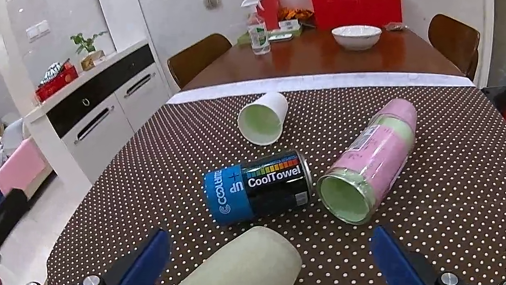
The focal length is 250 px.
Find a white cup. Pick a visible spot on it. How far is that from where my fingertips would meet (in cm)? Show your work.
Where the fingertips would meet: at (272, 227), depth ≈ 12.9 cm
White cup: at (261, 120), depth ≈ 40.4 cm
Forward = object depth - fingertip depth = 40.4 - 12.9 = 27.5 cm
Right of the fingertips ≈ -1.6 cm
Down from the fingertips ≈ -9.8 cm
Total distance = √(forward² + right² + down²) = √(27.5² + (-1.6)² + (-9.8)²) = 29.2 cm
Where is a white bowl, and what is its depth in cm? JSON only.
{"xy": [353, 37], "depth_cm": 67.7}
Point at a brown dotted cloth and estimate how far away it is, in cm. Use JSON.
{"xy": [468, 201], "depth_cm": 23.6}
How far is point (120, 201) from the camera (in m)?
0.377
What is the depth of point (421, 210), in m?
0.251
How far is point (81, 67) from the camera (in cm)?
112.3
